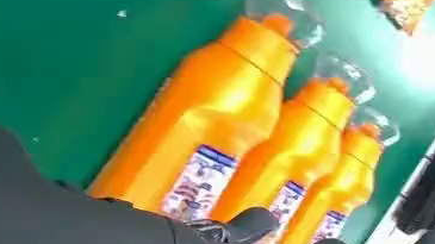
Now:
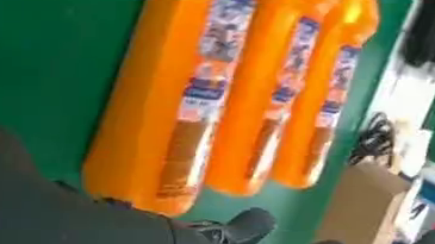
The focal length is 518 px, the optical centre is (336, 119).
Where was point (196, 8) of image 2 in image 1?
[171, 162]
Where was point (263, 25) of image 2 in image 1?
[244, 185]
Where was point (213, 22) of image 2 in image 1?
[186, 179]
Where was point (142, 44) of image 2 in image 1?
[104, 186]
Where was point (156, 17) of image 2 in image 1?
[127, 161]
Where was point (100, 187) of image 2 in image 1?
out of view
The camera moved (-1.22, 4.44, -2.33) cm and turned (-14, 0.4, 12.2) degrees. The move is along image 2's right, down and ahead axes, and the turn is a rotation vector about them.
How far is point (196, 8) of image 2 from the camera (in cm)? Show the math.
In image 1: (171, 162)
Lens distortion: small
Corrected for the turn = (171, 162) rotated by (14, -0.4, -12.2) degrees = (166, 70)
Disparity in y = 70 - 8 = 62 px
Pixels from centre = 70 - 119 = -49 px
Depth = (focal length * move down - pixels from centre * move ahead) / disparity = (518 * 4.44 - (-49) * (-2.33)) / 62 = (2299.92 - 114.17) / 62 = 2185.75 / 62 = 35.3 cm
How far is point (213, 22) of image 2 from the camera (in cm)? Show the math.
In image 1: (186, 179)
Lens distortion: small
Corrected for the turn = (186, 179) rotated by (14, -0.4, -12.2) degrees = (186, 84)
Disparity in y = 84 - 22 = 62 px
Pixels from centre = 84 - 119 = -35 px
Depth = (focal length * move down - pixels from centre * move ahead) / disparity = (518 * 4.44 - (-35) * (-2.33)) / 62 = (2299.92 - 81.55) / 62 = 2218.37 / 62 = 35.8 cm
